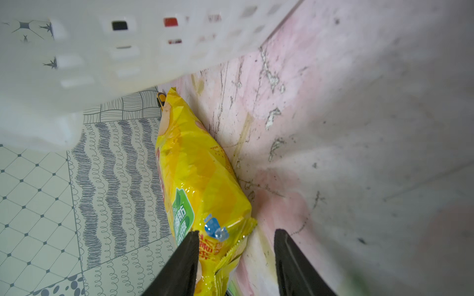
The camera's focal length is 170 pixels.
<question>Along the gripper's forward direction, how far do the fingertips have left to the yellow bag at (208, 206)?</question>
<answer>24 mm</answer>
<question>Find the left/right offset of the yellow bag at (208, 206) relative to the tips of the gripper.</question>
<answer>left 20 mm</answer>
